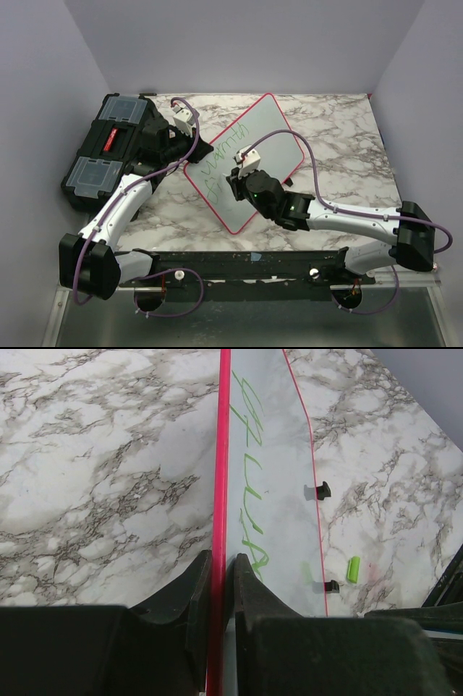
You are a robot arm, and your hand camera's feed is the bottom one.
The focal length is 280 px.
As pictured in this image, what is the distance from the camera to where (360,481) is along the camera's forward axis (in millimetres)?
502

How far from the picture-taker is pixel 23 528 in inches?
12.59

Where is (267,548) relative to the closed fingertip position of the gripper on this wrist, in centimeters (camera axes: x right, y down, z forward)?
(3.0, -0.3, 4.7)

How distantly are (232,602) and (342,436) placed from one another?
0.492 metres

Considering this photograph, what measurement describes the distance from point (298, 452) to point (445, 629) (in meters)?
0.251

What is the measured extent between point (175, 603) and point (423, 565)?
532 millimetres

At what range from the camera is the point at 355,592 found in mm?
424

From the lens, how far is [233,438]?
16.5 centimetres

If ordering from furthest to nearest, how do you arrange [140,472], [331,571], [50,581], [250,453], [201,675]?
[331,571]
[140,472]
[50,581]
[250,453]
[201,675]

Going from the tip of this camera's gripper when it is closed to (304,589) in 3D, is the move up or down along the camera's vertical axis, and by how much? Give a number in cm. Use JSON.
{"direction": "down", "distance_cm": 4.4}

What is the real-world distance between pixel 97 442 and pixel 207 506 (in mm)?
170

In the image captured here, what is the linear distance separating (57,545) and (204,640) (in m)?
0.289

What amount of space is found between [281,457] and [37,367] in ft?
1.223

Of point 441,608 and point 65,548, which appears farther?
point 65,548

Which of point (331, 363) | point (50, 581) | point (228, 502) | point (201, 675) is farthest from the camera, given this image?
point (331, 363)

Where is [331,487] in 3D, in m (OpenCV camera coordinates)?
(0.165, -0.065, 0.477)

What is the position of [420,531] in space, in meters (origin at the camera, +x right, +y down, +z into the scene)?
(0.339, 0.010, 0.508)

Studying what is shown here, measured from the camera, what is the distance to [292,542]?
261 mm

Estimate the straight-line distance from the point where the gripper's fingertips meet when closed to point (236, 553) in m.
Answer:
0.009

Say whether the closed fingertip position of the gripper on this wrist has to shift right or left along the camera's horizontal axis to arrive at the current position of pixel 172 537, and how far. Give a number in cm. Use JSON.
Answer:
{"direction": "left", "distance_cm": 7.3}

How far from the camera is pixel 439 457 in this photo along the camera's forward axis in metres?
0.595

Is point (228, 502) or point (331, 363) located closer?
point (228, 502)

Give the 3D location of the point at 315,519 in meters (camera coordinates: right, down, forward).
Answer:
(0.113, -0.009, 0.390)

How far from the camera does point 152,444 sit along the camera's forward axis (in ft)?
1.316

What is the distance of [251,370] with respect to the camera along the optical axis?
223 millimetres

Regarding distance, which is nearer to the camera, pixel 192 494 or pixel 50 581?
pixel 50 581

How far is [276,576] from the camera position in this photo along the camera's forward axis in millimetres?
205
